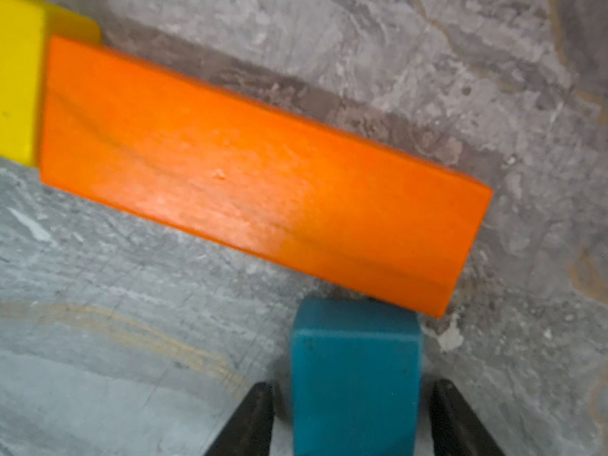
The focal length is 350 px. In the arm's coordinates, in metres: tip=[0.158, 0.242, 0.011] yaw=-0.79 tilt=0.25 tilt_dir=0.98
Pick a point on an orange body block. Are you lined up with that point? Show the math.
Orange body block: pixel (156, 144)
Where the gripper would land: (357, 403)
Error right in the image ≈ -0.040 m
Error up in the image ≈ 0.065 m
Image right, in the arm's axes = (cos(yaw), sin(yaw)) = (cos(-0.79), sin(-0.79)) = (0.704, -0.710)
Image up, in the arm's axes = (-sin(yaw), cos(yaw)) = (0.710, 0.704)
Move = error right × image right + error up × image up = -0.040 × (0.704, -0.710) + 0.065 × (0.710, 0.704) = (0.018, 0.074) m
New position = tip + move = (0.158, 0.242) + (0.018, 0.074) = (0.176, 0.316) m
Distance to move = √(0.018² + 0.074²) = 0.076 m
Lined up (within 0.02 m)? 0.076 ≥ 0.02, so no
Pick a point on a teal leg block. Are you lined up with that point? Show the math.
Teal leg block: pixel (356, 341)
Where the gripper would land: (357, 403)
Error right in the image ≈ 0.000 m
Error up in the image ≈ 0.025 m
Image right, in the arm's axes = (cos(yaw), sin(yaw)) = (cos(-0.79), sin(-0.79)) = (0.704, -0.710)
Image up, in the arm's axes = (-sin(yaw), cos(yaw)) = (0.710, 0.704)
Move = error right × image right + error up × image up = 0.000 × (0.704, -0.710) + 0.025 × (0.710, 0.704) = (0.018, 0.018) m
New position = tip + move = (0.158, 0.242) + (0.018, 0.018) = (0.176, 0.260) m
Distance to move = √(0.018² + 0.018²) = 0.025 m
Lined up (within 0.02 m)? 0.025 ≥ 0.02, so no
